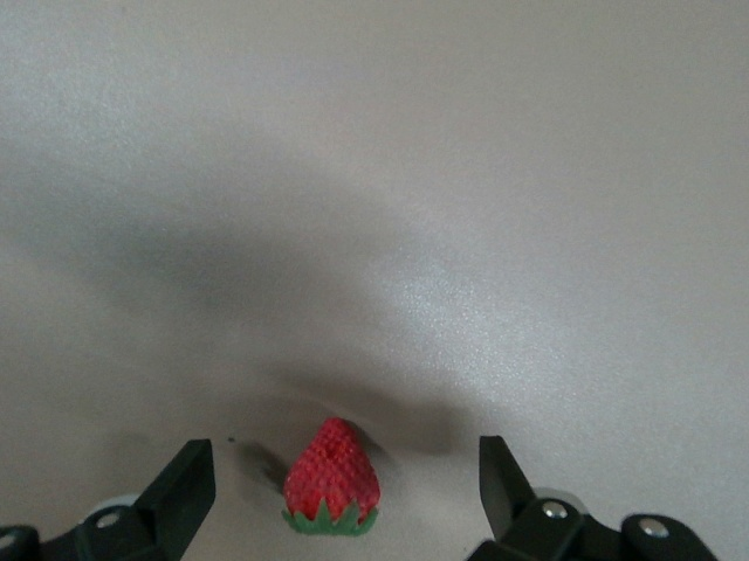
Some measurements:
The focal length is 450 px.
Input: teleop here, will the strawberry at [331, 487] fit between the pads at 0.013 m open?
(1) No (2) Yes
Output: (1) No
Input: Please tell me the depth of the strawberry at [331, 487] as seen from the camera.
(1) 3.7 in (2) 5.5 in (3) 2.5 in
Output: (2) 5.5 in
